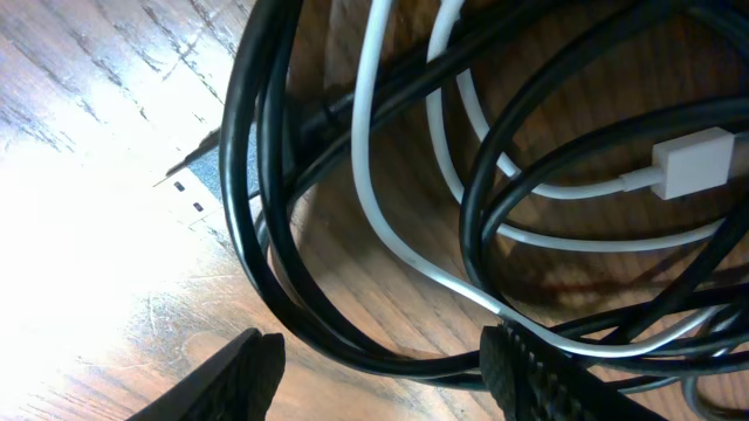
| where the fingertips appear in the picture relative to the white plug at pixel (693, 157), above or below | Below |
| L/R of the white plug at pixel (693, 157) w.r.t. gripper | Right |
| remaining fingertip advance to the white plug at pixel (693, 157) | 1.2 centimetres |
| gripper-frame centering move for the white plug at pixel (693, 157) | Right by 7.3 centimetres; up by 4.6 centimetres |
